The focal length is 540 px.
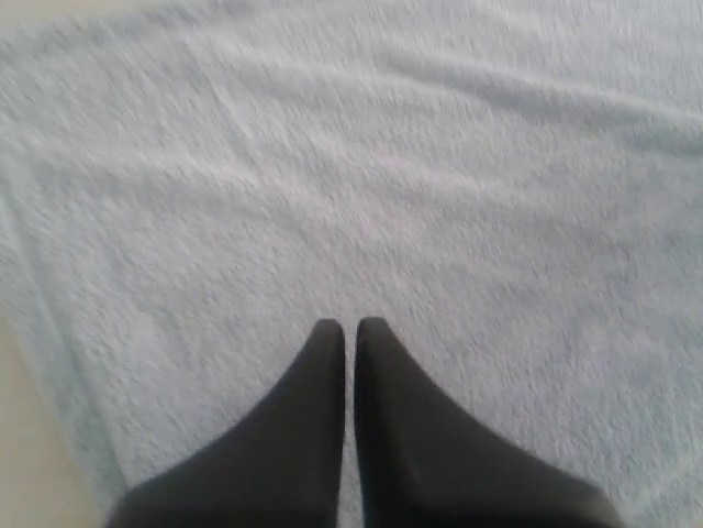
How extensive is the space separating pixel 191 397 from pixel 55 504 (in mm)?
63

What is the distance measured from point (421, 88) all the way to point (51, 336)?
0.225 m

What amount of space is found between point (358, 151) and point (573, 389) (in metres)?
0.165

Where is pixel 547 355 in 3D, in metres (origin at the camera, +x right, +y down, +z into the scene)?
(0.102, 0.060, 0.279)

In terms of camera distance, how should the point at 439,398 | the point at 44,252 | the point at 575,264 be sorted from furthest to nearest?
the point at 575,264
the point at 44,252
the point at 439,398

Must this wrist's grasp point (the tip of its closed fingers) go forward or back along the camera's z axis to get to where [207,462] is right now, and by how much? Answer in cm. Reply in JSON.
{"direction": "back", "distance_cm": 5.6}

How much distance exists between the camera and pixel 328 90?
29.7cm

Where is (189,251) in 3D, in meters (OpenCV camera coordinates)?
(-0.075, 0.006, 0.254)

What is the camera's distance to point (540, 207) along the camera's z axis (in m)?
0.301

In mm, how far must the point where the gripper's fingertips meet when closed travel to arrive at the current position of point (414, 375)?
34

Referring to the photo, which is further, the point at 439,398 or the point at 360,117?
the point at 360,117

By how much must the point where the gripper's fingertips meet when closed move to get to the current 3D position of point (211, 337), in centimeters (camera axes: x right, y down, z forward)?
(-6.4, 1.2, 12.5)

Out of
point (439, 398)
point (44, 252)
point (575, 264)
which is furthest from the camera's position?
point (575, 264)

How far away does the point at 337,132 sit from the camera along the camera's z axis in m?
0.292

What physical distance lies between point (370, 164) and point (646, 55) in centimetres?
21.1

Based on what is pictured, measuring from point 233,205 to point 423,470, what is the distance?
220 mm

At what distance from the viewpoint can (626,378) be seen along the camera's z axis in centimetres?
28.3

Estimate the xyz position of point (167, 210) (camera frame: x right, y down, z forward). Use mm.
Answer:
(-86, -14, 257)

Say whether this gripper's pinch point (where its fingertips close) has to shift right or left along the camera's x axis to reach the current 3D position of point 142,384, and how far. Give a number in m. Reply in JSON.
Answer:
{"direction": "left", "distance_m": 0.089}

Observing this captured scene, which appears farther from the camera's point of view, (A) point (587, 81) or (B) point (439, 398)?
(A) point (587, 81)

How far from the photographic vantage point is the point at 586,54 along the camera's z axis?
1.132 feet

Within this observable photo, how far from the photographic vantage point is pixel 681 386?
0.948 ft

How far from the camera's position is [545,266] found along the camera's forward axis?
292 millimetres

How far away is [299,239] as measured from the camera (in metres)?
0.271

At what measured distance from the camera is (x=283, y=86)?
0.960 ft

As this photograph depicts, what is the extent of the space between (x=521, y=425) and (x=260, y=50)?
0.776ft

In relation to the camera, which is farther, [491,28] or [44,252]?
[491,28]
